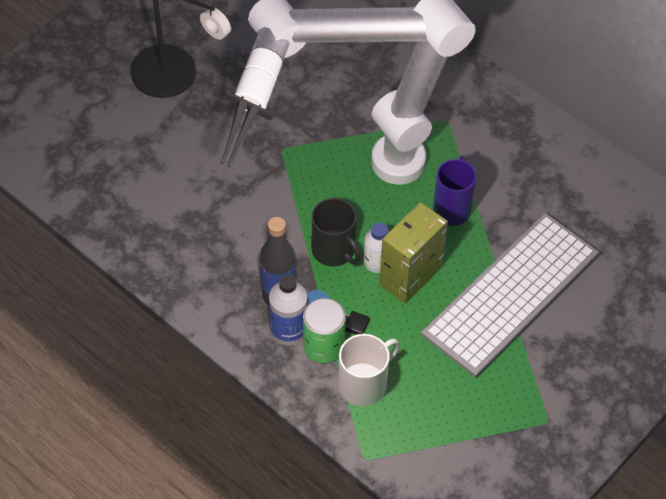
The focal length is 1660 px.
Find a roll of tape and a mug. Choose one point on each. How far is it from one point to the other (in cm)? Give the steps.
Roll of tape: pixel (216, 23), depth ~ 305.1 cm
Mug: pixel (334, 233), depth ~ 312.2 cm
Offset across the image ~ 44.1 cm
Depth offset = 312.2 - 305.1 = 7.1 cm
Total distance = sqrt(offset across the image**2 + depth offset**2) = sqrt(44.1**2 + 7.1**2) = 44.7 cm
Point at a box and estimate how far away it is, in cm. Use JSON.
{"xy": [412, 252], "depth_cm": 292.1}
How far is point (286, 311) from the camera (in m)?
2.898
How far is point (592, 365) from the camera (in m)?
2.981
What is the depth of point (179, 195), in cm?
317.0
